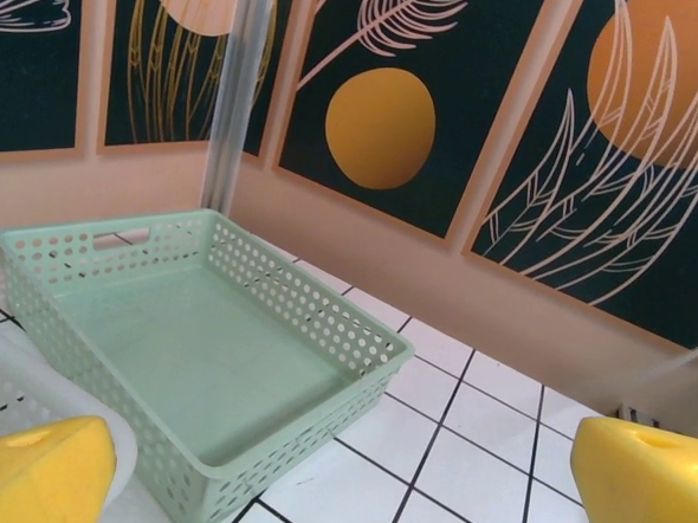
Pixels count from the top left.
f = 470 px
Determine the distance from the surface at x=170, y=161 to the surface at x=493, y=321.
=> about 56.1 centimetres
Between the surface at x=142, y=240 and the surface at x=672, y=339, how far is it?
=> about 67.7 centimetres
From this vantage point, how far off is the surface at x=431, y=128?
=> about 67.6 centimetres
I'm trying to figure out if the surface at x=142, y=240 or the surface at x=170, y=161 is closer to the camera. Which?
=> the surface at x=142, y=240
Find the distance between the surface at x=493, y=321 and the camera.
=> about 70.7 centimetres
